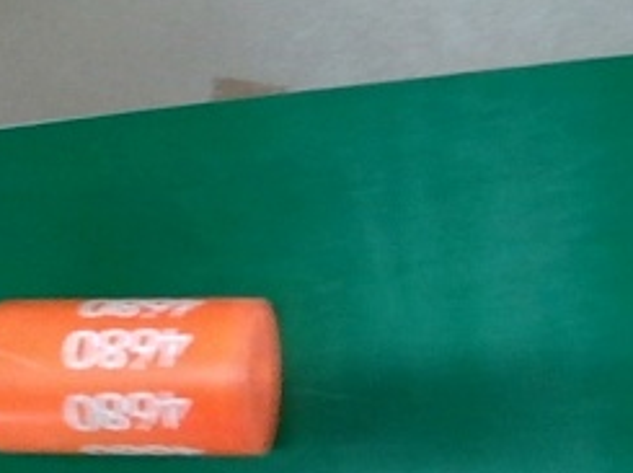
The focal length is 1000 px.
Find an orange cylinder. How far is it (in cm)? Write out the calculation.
Location: (68, 373)
Endpoints: (122, 301), (122, 453)
Size in the image = 453 - 301 = 152 px
Actual size ≈ 4.4 cm
Distance from the camera = focal length × actual size / size in the image = 1000 × 4.4 / 152 = 28.9 cm
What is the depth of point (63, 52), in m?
0.38
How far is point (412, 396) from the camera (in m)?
0.30
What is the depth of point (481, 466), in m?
0.30
